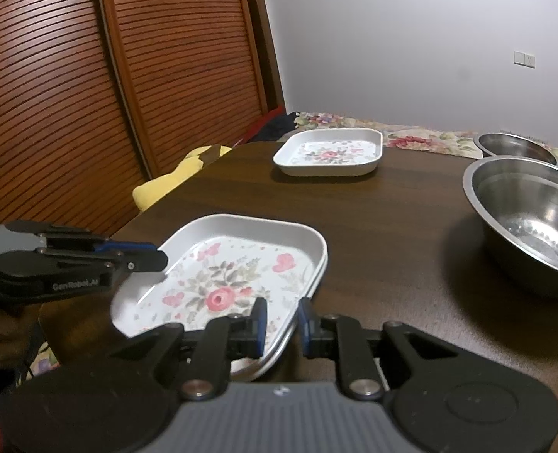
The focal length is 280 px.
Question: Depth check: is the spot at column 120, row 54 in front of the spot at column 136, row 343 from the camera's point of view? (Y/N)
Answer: N

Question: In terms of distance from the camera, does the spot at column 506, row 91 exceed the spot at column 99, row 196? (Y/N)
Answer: Y

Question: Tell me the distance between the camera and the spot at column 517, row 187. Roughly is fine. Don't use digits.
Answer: Two hundred twelve millimetres

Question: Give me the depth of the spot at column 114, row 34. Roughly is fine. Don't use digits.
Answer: Six hundred twenty-two millimetres

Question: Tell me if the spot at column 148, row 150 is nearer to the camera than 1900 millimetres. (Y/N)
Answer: Y

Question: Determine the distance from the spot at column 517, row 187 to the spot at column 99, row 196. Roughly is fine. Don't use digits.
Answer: Nine hundred eighty-two millimetres

